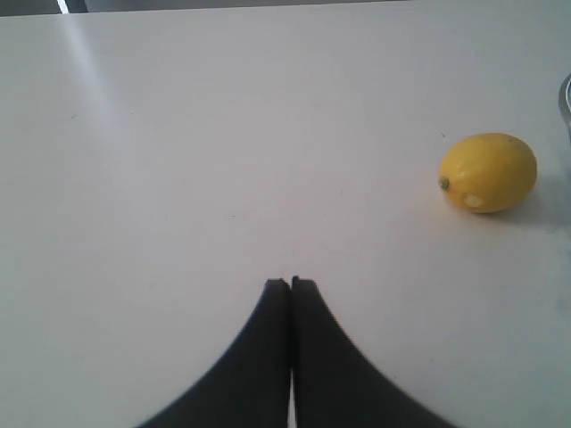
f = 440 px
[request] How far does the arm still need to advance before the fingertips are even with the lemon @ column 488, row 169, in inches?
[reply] 6.8
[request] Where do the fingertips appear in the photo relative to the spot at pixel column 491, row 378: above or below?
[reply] above
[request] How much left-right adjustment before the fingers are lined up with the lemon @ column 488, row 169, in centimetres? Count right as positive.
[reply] 13.1
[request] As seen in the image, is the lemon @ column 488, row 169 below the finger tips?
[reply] no
